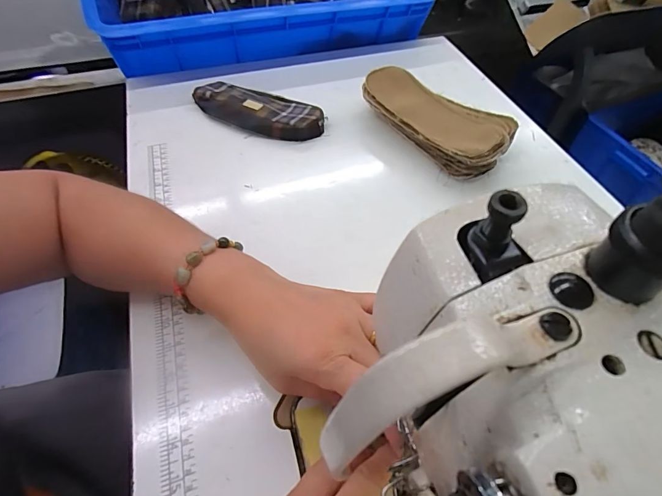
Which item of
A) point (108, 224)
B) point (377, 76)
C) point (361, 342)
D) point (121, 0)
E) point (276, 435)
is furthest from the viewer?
point (121, 0)

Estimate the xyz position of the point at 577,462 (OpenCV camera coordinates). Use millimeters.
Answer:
(51, 44, 74)

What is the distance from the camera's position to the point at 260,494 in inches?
10.24

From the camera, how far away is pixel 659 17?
812mm

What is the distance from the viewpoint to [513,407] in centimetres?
8.5

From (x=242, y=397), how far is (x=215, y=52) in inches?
20.07

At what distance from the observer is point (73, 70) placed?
2.211 ft

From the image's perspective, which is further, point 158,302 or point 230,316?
point 158,302

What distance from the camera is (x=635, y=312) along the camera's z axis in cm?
9.2

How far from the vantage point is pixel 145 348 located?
322mm

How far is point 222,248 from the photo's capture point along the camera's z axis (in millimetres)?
302

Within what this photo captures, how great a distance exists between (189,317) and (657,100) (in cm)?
149.0

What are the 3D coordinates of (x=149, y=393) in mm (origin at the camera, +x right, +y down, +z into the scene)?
(-142, 115, 301)

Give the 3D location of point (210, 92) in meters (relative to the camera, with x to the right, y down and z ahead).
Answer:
(-0.162, -0.212, 0.515)

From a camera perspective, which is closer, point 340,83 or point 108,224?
point 108,224

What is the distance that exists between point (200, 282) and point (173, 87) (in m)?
0.392

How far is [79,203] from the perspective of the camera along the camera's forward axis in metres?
0.318

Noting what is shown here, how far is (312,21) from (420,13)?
18.6 cm

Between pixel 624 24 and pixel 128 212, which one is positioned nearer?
pixel 128 212

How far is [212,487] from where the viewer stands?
0.859ft

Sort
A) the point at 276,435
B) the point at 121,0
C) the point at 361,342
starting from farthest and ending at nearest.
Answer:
the point at 121,0 > the point at 276,435 > the point at 361,342

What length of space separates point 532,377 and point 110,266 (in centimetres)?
32.6

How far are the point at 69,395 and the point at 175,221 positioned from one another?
239 mm
